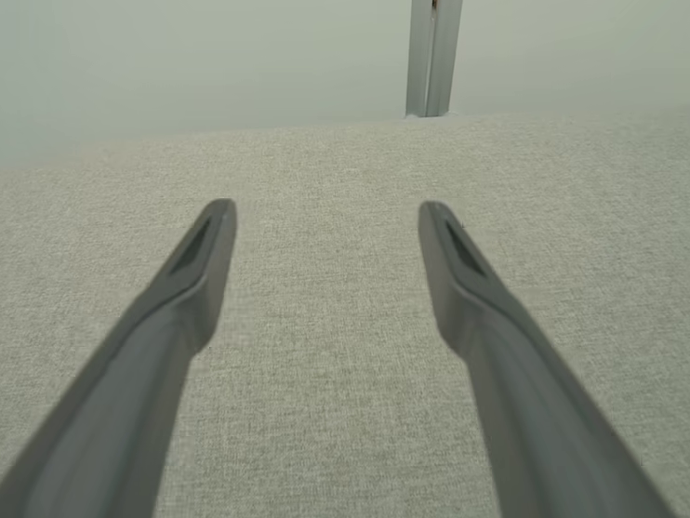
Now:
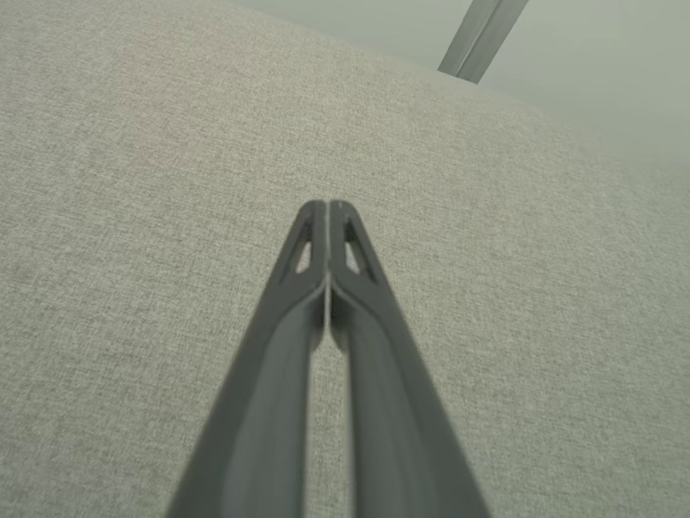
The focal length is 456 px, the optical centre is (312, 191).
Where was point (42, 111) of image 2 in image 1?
[23, 306]
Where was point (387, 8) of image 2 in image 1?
[335, 78]
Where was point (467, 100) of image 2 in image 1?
[421, 140]
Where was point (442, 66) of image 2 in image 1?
[408, 109]
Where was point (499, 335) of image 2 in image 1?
hidden
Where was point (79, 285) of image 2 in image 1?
hidden
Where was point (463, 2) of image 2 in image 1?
[400, 46]
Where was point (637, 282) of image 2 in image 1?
[636, 259]
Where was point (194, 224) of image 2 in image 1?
hidden
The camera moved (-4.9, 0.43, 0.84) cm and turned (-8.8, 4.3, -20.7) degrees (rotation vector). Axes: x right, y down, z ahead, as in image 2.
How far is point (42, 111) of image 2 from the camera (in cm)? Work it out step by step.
Match in image 1: (23, 306)
Lens distortion: small
Without the rotation = (23, 306) rotated by (8.8, -4.3, 20.7) degrees = (-35, 120)
Shift in x = -35 - 42 = -77 px
Pixels from centre = -35 - 312 = -347 px
Depth = (focal length × move right - pixels from centre × move ahead) / shift = (456 × (-4.9) - (-347) × 0.84) / (-77) = (-2234.4 - (-291.48)) / (-77) = -1942.92 / (-77) = 25.2 cm
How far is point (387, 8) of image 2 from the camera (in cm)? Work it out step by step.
Match in image 1: (335, 78)
Lens distortion: small
Without the rotation = (335, 78) rotated by (8.8, -4.3, 20.7) degrees = (355, 13)
Shift in x = 355 - 387 = -32 px
Pixels from centre = 355 - 312 = 43 px
Depth = (focal length × move right - pixels from centre × move ahead) / shift = (456 × (-4.9) - 43 × 0.84) / (-32) = (-2234.4 - 36.12) / (-32) = -2270.52 / (-32) = 71.0 cm
